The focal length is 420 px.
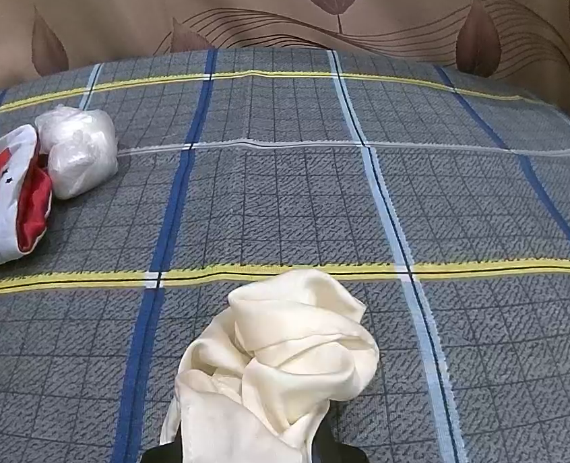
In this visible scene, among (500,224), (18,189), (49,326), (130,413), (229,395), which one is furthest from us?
(500,224)

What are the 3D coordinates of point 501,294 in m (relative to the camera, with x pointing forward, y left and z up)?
(0.158, -0.092, -0.023)

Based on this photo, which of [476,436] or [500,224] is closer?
[476,436]

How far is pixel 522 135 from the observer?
10.74 inches

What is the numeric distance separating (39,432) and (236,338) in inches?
3.16

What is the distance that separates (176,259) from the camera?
17.5cm

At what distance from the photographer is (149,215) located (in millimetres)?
199

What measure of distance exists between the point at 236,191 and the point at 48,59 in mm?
289

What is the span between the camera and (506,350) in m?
0.14

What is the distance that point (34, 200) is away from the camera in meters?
0.18

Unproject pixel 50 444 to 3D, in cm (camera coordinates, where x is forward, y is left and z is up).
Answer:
(10.8, 7.7, -6.7)

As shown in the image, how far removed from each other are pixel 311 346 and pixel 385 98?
25.4cm

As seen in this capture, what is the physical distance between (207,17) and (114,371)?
331mm

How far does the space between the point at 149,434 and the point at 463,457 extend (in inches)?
3.95

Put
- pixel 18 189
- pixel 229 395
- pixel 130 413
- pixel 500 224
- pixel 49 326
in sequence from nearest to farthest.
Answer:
pixel 229 395 < pixel 130 413 < pixel 49 326 < pixel 18 189 < pixel 500 224

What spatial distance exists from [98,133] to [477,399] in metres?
0.22

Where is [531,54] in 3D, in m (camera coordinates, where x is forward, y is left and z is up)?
(0.366, -0.265, 0.204)

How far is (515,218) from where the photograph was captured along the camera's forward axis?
0.646ft

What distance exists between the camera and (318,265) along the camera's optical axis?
0.17 metres

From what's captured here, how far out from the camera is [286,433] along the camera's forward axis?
8.7 centimetres

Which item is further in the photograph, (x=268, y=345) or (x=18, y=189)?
(x=18, y=189)

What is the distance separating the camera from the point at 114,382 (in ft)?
0.42
